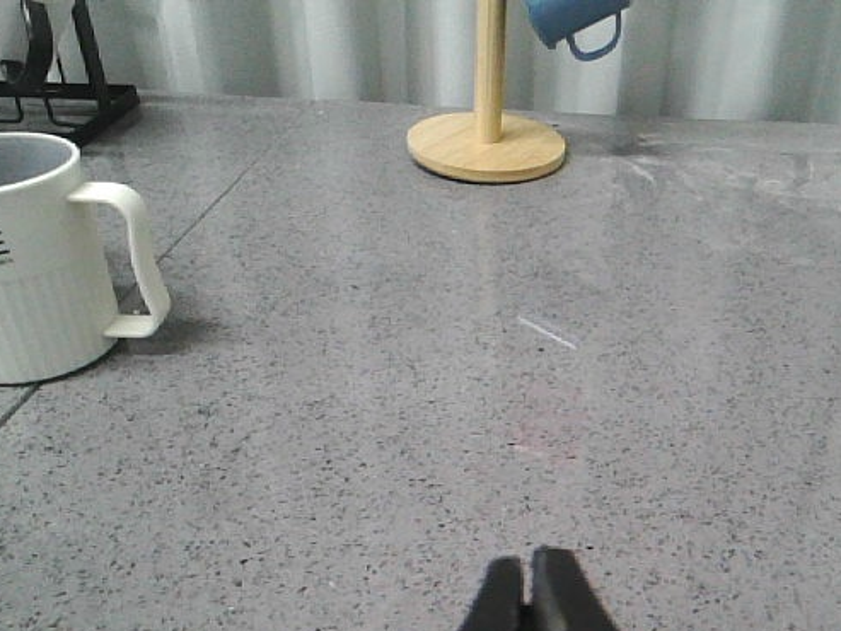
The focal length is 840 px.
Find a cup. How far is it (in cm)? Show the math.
Pixel: (40, 256)
Edge pixels: (80, 154), (80, 370)
Size in pixels = 370 - 154 = 216 px
True size ≈ 10.2 cm
Depth = focal length × true size / size in pixels = 840 × 10.2 / 216 = 39.7 cm
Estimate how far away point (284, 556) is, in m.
0.317
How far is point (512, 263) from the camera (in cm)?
52.5
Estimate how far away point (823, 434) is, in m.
0.391
